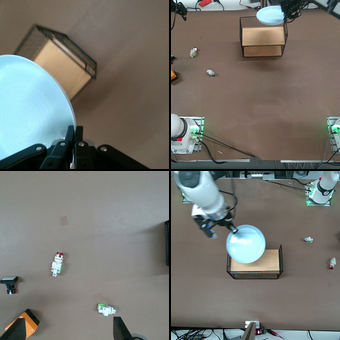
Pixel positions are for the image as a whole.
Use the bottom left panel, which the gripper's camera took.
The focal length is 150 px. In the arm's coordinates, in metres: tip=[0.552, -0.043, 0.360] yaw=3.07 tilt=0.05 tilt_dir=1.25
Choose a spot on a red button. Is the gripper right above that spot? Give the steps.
Red button: at (58, 258)
Spot straight below the gripper: (78, 268)
Error right in the picture: about -0.064 m
Error up in the picture: about 0.040 m
Picture right, in the arm's axes = (cos(yaw), sin(yaw)) = (cos(3.07), sin(3.07)) = (-0.997, 0.072)
Picture up, in the arm's axes = (-sin(yaw), cos(yaw)) = (-0.072, -0.997)
Move = error right * picture right + error up * picture up = -0.064 * (-0.997, 0.072) + 0.040 * (-0.072, -0.997) = (0.061, -0.044) m
Goal = tip + move = (0.552, -0.043) + (0.061, -0.044) = (0.613, -0.087) m
Distance to move = sqrt(0.061^2 + (-0.044)^2) = 0.075 m
Lined up (within 0.02 m)? 0.075 >= 0.02, so no
